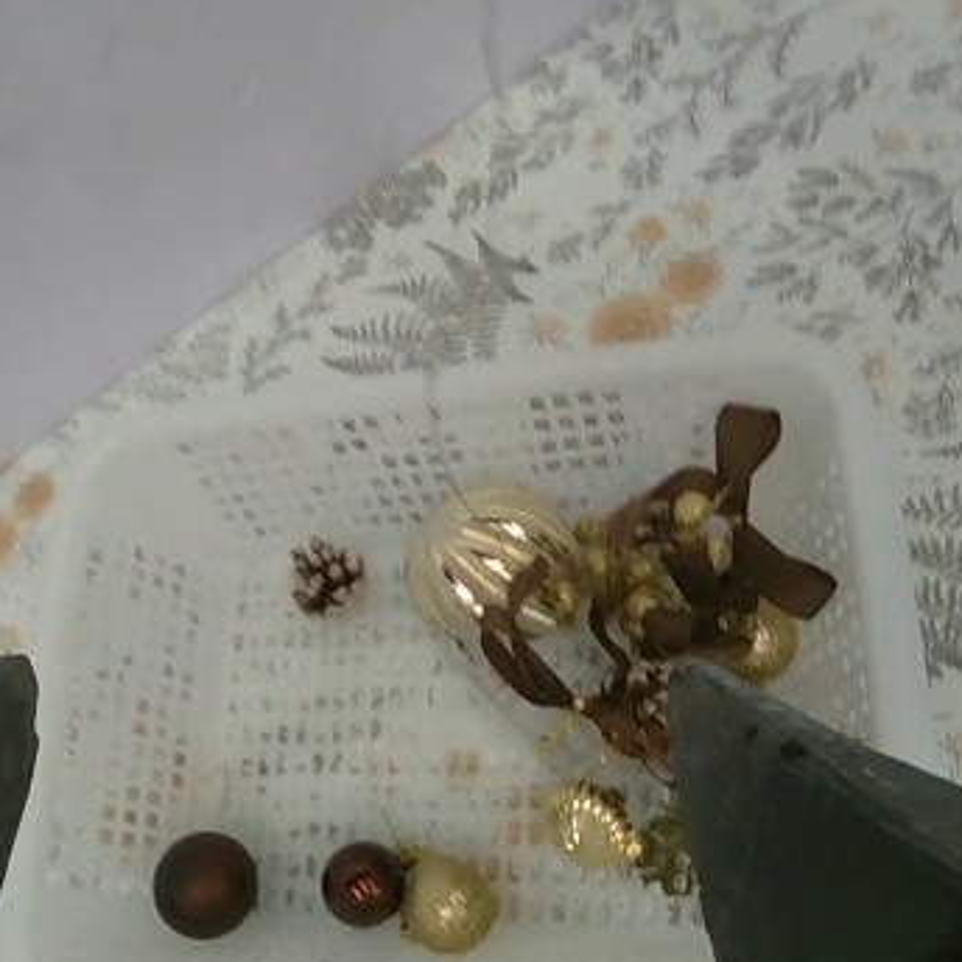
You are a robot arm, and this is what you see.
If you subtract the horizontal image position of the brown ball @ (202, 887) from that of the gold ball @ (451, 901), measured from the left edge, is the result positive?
yes

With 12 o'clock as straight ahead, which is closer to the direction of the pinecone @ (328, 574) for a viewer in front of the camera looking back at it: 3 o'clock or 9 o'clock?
3 o'clock

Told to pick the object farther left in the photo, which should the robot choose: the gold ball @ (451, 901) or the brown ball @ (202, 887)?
the brown ball

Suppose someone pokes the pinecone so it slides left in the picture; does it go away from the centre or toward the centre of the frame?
away from the centre

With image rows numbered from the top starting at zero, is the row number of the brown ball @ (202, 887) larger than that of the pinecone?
yes

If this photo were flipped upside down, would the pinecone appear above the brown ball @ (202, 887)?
no

